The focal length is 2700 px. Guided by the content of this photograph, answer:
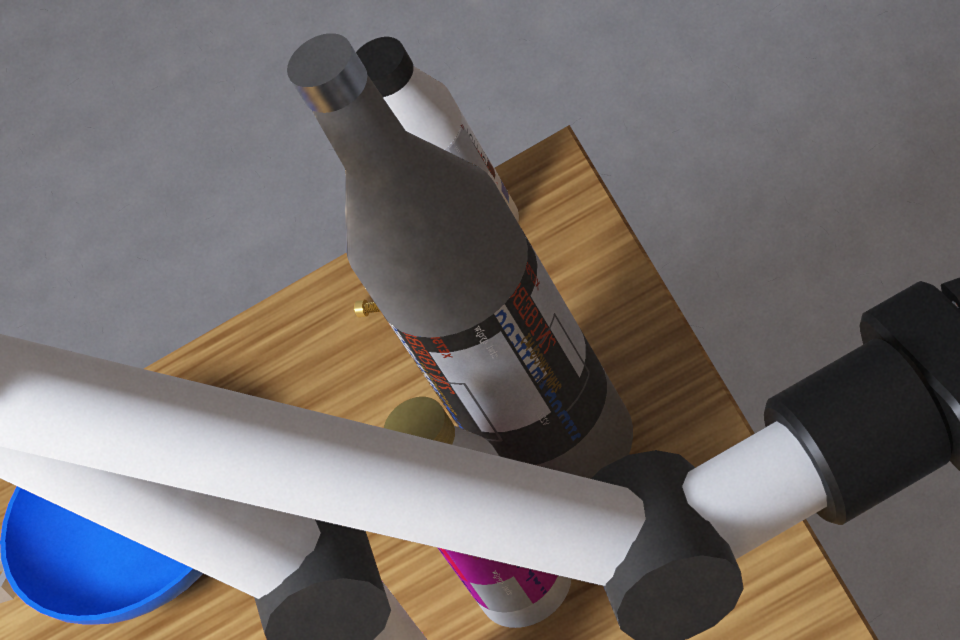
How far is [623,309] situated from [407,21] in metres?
1.45

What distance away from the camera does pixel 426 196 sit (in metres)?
1.19

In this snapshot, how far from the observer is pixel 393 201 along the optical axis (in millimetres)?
1189

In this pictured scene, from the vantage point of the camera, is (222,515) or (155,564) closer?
(222,515)

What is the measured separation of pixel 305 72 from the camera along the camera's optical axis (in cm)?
114.6

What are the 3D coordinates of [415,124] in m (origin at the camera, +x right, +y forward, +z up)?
(-0.033, 1.388, 0.101)

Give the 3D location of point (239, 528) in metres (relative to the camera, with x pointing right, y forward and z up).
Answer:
(-0.098, 1.103, -0.085)

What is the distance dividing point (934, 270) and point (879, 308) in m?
1.23

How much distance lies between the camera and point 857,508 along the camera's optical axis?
112.3 cm

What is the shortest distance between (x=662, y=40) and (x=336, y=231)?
0.37m

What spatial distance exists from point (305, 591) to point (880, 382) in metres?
0.25

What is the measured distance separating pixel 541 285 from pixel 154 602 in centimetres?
27.1

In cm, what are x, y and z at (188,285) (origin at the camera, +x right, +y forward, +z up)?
(-29.2, 270.5, 3.5)

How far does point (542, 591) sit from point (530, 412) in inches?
3.43

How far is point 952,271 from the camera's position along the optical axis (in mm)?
2357

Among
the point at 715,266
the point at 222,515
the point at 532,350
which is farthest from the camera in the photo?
the point at 715,266

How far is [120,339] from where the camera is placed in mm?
2696

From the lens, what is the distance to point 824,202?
96.79 inches

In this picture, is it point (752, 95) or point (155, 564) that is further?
point (752, 95)

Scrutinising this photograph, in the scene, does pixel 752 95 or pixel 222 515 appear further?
pixel 752 95

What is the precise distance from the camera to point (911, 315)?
1146 mm

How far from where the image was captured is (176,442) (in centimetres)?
102.9

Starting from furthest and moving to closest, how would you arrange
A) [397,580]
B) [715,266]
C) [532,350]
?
[715,266] > [397,580] > [532,350]
